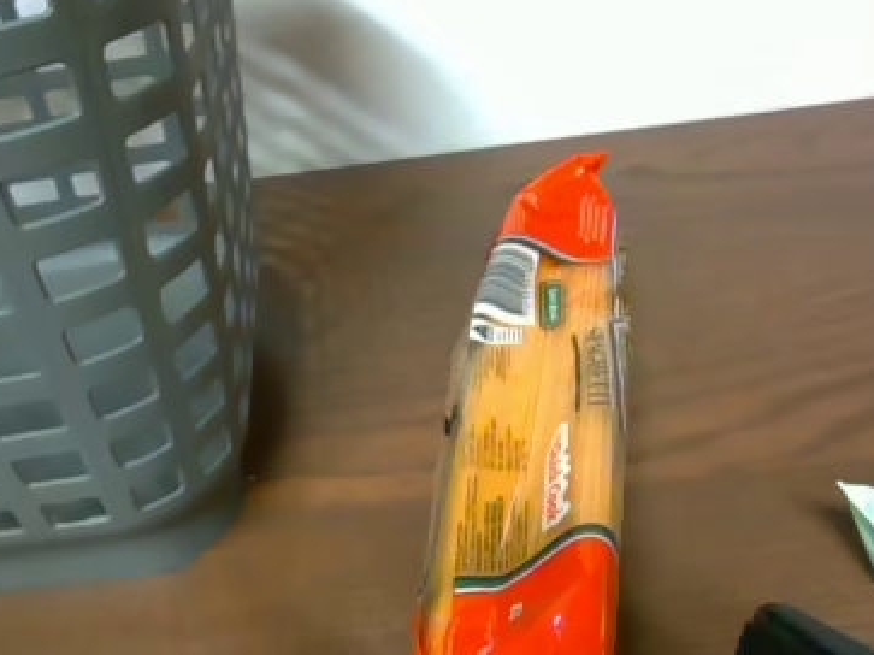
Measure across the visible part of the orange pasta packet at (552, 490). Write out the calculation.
Actual size ≈ 6.0 cm
Opposite edges: (437, 486), (622, 493)
Size in the image = √((622 − 437)² + (493 − 486)²) = 185 px
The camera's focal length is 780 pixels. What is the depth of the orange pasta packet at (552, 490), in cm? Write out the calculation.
Depth = focal length × actual size / size in the image = 780 × 6.0 / 185 = 25.3 cm
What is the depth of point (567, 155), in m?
0.55
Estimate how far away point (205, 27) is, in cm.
24.9
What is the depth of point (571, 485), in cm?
23.2
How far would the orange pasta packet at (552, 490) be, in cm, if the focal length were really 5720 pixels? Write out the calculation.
Depth = focal length × actual size / size in the image = 5720 × 6.0 / 185 = 185.5 cm
